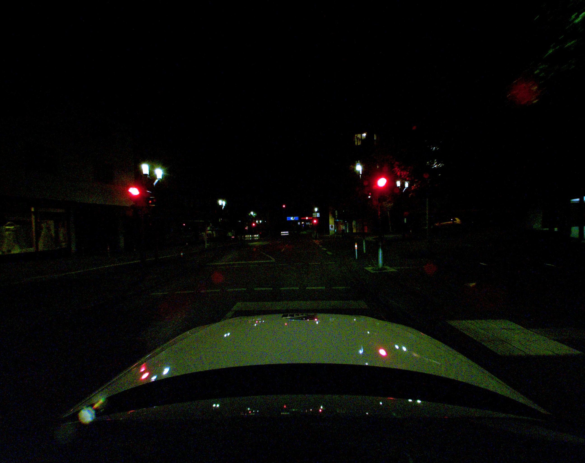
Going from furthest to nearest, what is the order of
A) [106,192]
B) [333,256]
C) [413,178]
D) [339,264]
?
[106,192] > [333,256] > [339,264] > [413,178]

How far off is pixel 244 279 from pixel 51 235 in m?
14.7

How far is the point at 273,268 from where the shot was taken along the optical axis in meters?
9.07

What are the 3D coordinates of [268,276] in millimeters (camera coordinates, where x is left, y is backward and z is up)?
(951, -7397, -1535)

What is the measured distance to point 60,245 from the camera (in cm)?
1373

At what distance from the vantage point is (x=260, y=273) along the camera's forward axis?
7970mm

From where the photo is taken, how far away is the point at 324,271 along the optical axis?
805 centimetres

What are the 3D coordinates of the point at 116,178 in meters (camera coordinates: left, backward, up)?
(13.52, -16.42, 3.78)

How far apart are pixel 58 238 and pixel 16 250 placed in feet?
6.52

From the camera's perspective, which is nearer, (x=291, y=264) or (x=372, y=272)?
(x=372, y=272)

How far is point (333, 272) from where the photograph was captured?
25.2 ft

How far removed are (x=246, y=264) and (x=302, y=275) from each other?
12.8ft

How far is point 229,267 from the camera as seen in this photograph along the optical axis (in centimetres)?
961

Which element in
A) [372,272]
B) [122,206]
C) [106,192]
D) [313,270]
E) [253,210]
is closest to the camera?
[372,272]

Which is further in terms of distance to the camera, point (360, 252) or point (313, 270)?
point (360, 252)

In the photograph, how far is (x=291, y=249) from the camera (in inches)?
724

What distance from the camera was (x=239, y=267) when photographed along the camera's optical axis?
9772 millimetres

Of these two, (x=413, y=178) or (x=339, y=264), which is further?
(x=339, y=264)

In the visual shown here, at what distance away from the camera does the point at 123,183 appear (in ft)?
55.7

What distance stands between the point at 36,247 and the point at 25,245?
55cm

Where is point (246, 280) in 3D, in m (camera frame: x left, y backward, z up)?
(1.53, -6.73, -1.51)

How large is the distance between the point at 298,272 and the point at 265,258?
4.91 m

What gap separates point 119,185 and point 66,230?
4577mm
